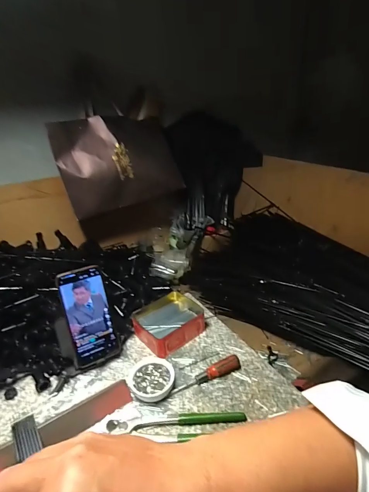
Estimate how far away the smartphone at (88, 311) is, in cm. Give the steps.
Opposite edges: (75, 270), (100, 364)
Real size across the line of sight ≈ 17.2 cm
Size in pixels = √((100 − 75)² + (364 − 270)²) = 97 px
Focal length ≈ 300 px
Depth = focal length × real size / size in pixels = 300 × 17.2 / 97 = 53.2 cm
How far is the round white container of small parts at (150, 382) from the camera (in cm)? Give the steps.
Opposite edges: (126, 380), (174, 380)
Real size across the line of sight ≈ 8.1 cm
Size in pixels = 174 − 126 = 48 px
Depth = focal length × real size / size in pixels = 300 × 8.1 / 48 = 50.6 cm
